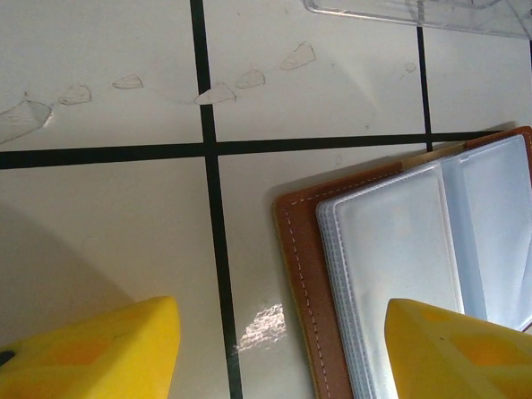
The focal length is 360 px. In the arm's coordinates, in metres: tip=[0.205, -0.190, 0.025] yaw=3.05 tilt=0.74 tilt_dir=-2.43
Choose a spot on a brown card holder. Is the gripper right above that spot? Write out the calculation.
Brown card holder: at (294, 208)
Spot straight below the gripper: (250, 299)
Error right in the image ≈ 0.014 m
Error up in the image ≈ 0.028 m
Image right, in the arm's axes = (cos(yaw), sin(yaw)) = (cos(3.05), sin(3.05)) = (-0.996, 0.091)
Image up, in the arm's axes = (-sin(yaw), cos(yaw)) = (-0.091, -0.996)
Move = error right × image right + error up × image up = 0.014 × (-0.996, 0.091) + 0.028 × (-0.091, -0.996) = (-0.016, -0.027) m
New position = tip + move = (0.205, -0.190) + (-0.016, -0.027) = (0.189, -0.217) m
Distance to move = √((-0.016)² + (-0.027)²) = 0.031 m
Lined up (within 0.02 m)? 0.031 ≥ 0.02, so no
